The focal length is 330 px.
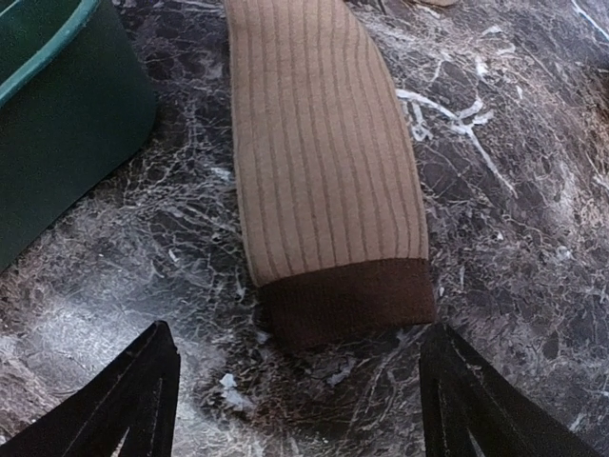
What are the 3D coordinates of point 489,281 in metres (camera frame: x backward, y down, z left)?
(-0.141, 0.026, -0.096)

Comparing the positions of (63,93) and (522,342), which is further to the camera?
(522,342)

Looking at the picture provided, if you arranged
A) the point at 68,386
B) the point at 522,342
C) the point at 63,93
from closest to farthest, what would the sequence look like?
the point at 63,93 < the point at 68,386 < the point at 522,342

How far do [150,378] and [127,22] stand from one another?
0.580 feet

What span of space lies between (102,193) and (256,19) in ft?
0.350

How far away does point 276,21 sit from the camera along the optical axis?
13.1 centimetres

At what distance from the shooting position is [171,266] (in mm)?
129

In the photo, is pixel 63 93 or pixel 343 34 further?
pixel 343 34

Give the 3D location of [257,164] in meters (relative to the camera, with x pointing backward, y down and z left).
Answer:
(-0.134, -0.027, 0.016)

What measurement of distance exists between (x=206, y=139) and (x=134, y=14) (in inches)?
3.76

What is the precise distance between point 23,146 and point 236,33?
0.343 ft

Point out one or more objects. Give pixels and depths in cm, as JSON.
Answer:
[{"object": "ribbed tan sock", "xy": [324, 162], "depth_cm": 14.0}]

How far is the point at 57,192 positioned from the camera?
0.104 metres

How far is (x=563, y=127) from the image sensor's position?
15.8cm

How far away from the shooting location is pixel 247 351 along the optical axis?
0.128 meters

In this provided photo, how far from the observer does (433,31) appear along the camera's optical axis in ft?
0.507

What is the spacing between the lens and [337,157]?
140mm

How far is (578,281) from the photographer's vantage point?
0.147 metres
